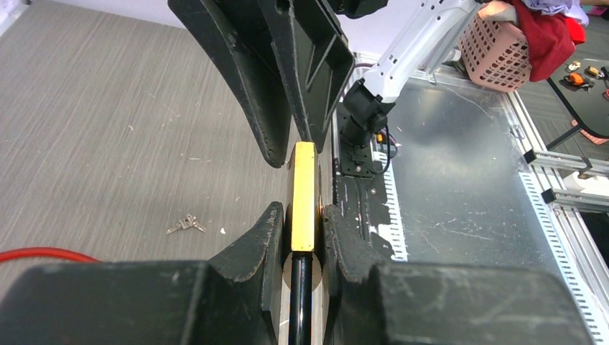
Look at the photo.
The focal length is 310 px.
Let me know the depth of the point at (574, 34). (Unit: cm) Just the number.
76.0

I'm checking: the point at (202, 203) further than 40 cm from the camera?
yes

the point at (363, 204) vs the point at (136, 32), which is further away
point at (136, 32)

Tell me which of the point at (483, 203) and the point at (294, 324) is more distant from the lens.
point at (483, 203)

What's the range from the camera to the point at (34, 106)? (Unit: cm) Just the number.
56.4

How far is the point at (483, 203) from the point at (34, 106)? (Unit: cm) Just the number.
91.0

